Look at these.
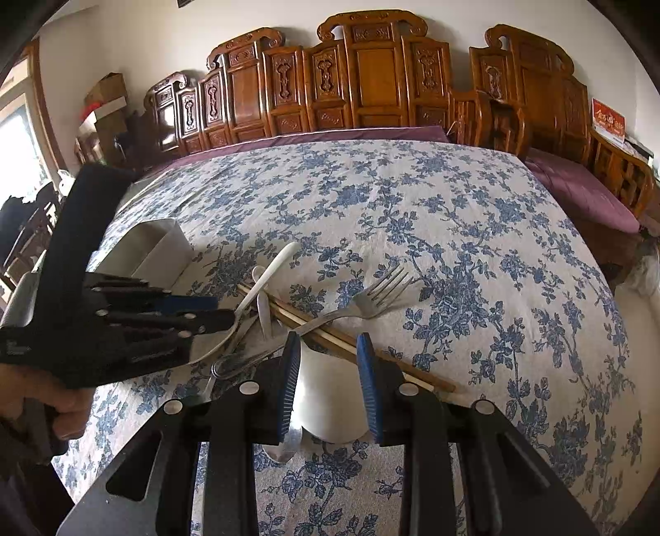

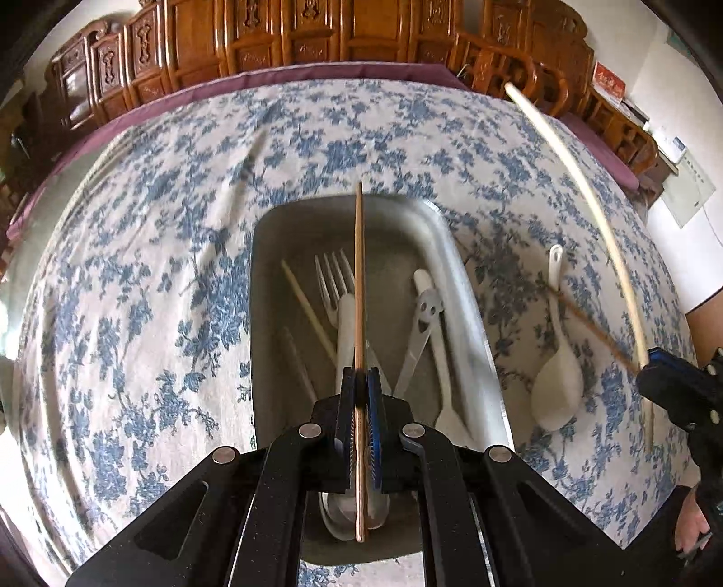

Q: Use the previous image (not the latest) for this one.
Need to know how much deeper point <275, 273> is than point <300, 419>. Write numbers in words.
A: Eleven centimetres
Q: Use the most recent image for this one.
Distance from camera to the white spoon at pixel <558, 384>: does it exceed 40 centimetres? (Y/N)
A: N
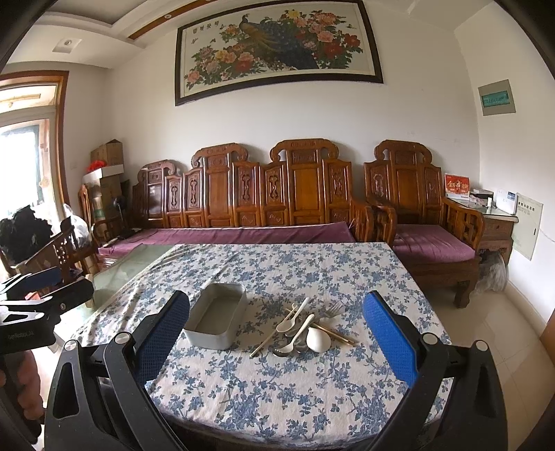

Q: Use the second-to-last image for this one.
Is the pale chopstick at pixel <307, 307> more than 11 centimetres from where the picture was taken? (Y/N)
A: Y
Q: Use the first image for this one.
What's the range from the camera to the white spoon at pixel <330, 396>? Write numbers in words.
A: Fourteen centimetres
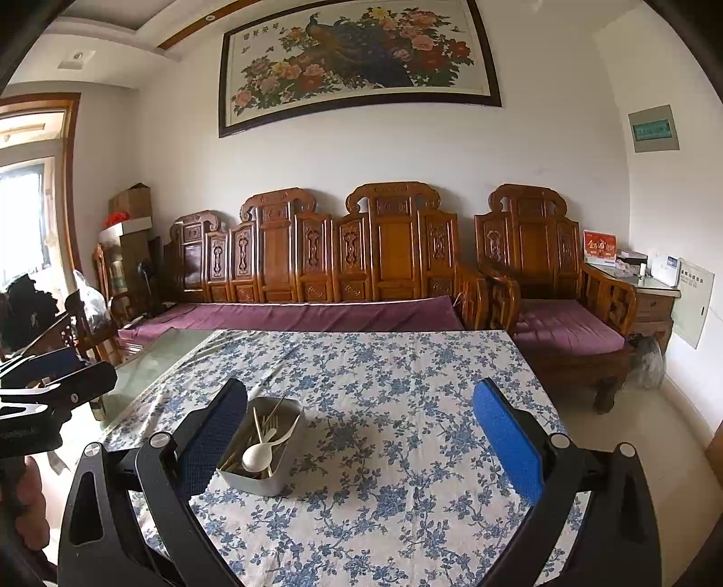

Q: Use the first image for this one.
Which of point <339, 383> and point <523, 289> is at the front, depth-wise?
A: Point <339, 383>
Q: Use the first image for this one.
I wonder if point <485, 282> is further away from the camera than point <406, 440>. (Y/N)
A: Y
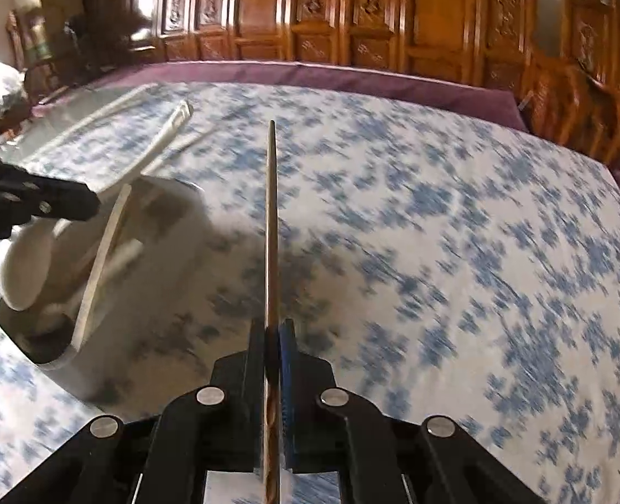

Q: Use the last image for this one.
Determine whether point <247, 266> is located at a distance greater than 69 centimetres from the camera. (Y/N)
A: N
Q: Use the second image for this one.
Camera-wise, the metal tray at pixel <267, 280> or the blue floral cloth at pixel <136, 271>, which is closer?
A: The metal tray
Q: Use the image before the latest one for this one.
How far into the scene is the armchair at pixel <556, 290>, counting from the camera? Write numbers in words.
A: One hundred thirty-three centimetres
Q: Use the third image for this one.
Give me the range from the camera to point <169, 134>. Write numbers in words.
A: One hundred sixty-nine centimetres
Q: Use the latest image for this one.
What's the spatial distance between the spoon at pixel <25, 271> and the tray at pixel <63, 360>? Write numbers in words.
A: Six centimetres
